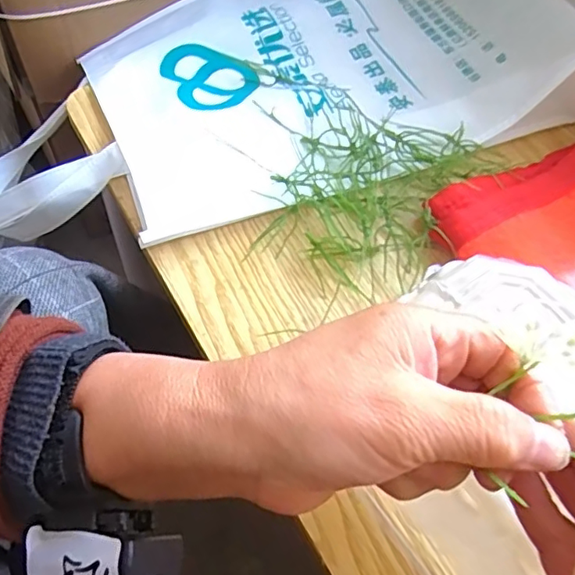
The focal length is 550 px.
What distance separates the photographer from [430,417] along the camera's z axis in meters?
0.18

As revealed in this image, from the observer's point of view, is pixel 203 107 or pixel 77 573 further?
pixel 203 107

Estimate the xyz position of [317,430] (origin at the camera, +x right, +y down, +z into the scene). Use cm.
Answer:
(0.9, 4.4, 18.1)

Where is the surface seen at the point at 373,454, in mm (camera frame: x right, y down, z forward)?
(26, 51, 182)

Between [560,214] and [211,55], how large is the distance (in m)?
0.31

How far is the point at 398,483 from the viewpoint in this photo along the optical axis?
0.706 ft

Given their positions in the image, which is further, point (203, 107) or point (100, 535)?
point (203, 107)

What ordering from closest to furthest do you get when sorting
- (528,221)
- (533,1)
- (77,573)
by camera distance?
(77,573) < (528,221) < (533,1)

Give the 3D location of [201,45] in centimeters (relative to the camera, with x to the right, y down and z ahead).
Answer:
(-7.8, -21.9, 47.7)

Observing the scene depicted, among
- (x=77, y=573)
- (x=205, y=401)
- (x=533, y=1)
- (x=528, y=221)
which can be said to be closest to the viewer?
(x=205, y=401)

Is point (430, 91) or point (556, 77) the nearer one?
point (556, 77)

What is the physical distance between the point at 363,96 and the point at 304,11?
116 mm

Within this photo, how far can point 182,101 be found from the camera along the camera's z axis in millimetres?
434

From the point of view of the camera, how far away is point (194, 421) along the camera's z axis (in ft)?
0.63

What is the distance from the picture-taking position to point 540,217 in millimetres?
409

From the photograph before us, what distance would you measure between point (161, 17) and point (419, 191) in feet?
1.06

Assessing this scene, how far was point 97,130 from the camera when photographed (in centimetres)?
43.3

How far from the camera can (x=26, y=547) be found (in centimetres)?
22.8

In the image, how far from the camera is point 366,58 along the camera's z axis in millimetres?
494

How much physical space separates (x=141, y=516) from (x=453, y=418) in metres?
0.14

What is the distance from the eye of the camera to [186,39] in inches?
18.95

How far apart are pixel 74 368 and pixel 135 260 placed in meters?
0.25

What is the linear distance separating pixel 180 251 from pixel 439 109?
24.9 centimetres
